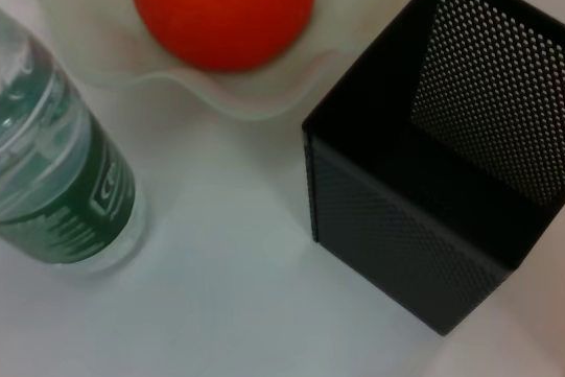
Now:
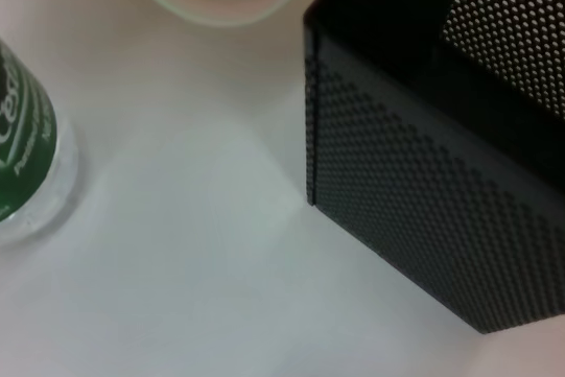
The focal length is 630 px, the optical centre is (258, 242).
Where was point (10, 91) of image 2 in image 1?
[112, 164]
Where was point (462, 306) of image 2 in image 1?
[424, 314]
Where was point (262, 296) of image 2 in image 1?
[280, 309]
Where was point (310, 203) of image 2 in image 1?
[315, 240]
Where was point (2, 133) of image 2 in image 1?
[106, 192]
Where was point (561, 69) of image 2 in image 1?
[489, 146]
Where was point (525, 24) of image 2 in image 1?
[461, 116]
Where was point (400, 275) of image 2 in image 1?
[381, 294]
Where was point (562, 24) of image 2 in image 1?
[483, 116]
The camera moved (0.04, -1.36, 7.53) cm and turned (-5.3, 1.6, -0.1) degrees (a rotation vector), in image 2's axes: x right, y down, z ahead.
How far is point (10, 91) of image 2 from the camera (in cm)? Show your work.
In image 1: (112, 164)
Lens distortion: small
With the camera's turn undone = (112, 164) rotated by (5.3, -1.6, 0.1) degrees = (91, 103)
Disparity in x = 91 - 10 = 81 px
Pixels from centre = 91 - 258 = -167 px
Depth = (focal length * move right - pixels from centre * move ahead) / disparity = (630 * 0.04 - (-167) * 7.53) / 81 = (25.2 - (-1257.51)) / 81 = 1282.71 / 81 = 15.8 cm
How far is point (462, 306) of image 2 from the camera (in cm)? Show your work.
In image 1: (424, 314)
Lens distortion: small
With the camera's turn undone = (424, 314) rotated by (5.3, -1.6, 0.1) degrees = (404, 255)
Disparity in x = 404 - 462 = -58 px
Pixels from centre = 404 - 258 = 146 px
Depth = (focal length * move right - pixels from centre * move ahead) / disparity = (630 * 0.04 - 146 * 7.53) / (-58) = (25.2 - 1099.38) / (-58) = -1074.18 / (-58) = 18.5 cm
